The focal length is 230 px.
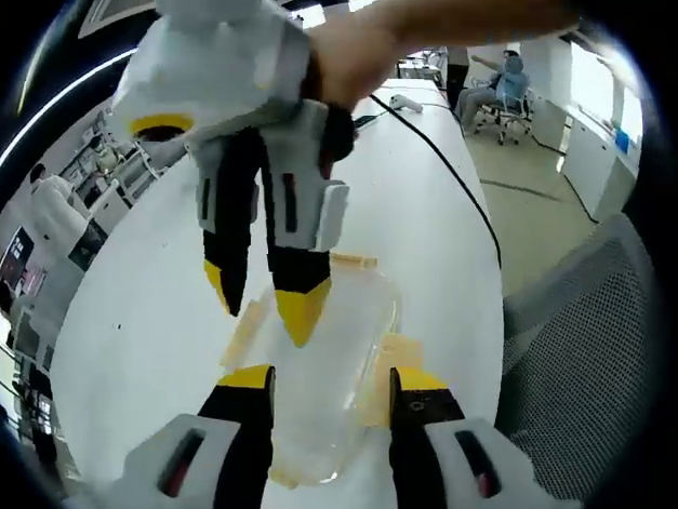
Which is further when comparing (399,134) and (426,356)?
(399,134)

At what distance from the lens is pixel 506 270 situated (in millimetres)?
1072

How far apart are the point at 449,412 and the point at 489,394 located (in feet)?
0.505

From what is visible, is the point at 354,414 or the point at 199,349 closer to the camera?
the point at 354,414

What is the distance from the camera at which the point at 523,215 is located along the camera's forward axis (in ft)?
4.253

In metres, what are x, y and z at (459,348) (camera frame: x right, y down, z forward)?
(0.118, 0.091, 0.189)

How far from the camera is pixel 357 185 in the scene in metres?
0.387

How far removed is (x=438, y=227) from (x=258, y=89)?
28.6 cm

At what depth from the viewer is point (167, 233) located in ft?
1.440

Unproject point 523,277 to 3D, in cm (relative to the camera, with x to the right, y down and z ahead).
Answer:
(109.2, 12.3, 101.8)

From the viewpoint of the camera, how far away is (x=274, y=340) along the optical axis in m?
0.232

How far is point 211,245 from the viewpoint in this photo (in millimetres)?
136

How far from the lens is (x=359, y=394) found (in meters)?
0.182

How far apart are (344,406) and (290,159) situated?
0.661 ft

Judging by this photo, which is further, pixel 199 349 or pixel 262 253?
pixel 262 253

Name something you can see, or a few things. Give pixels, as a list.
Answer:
- white counter [131, 320]

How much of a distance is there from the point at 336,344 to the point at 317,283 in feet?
0.427

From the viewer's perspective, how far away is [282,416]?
177 mm
